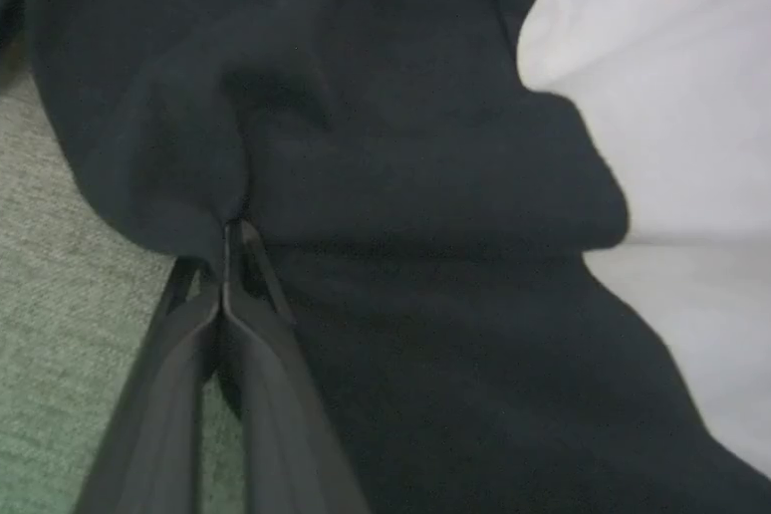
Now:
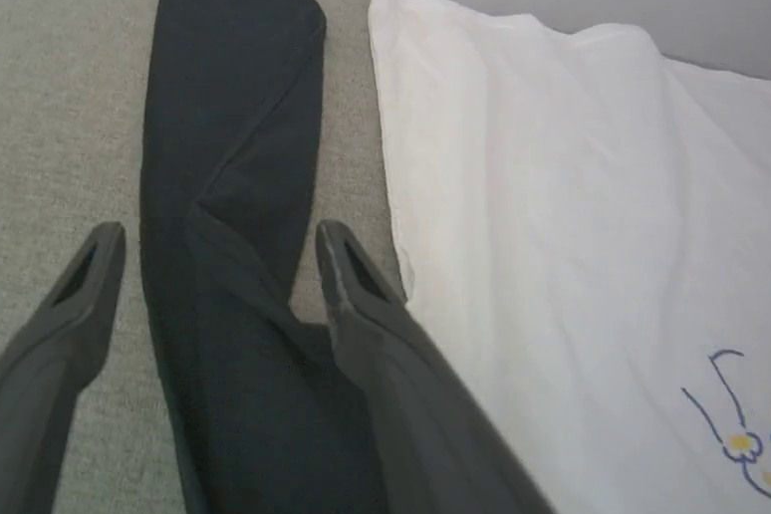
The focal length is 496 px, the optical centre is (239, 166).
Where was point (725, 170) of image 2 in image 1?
out of view
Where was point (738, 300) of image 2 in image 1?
out of view
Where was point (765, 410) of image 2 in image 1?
out of view
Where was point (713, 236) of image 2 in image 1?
out of view
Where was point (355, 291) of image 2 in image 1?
on the gripper
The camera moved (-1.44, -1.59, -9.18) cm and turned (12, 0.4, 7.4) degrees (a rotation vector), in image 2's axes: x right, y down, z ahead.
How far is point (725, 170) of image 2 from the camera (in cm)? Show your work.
In image 1: out of view, so can't triangulate
Depth by eye ≈ 26.3 cm
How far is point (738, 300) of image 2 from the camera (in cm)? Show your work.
In image 1: out of view, so can't triangulate
Depth by eye ≈ 20.7 cm
